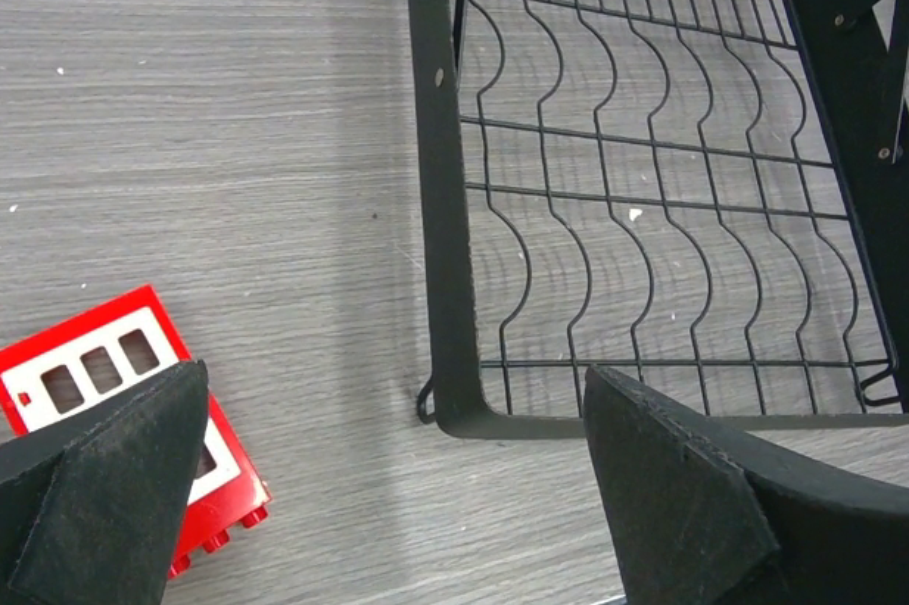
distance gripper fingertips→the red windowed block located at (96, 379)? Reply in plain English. The gap between the jaw tips and the red windowed block located at (96, 379) is about 13.4cm.
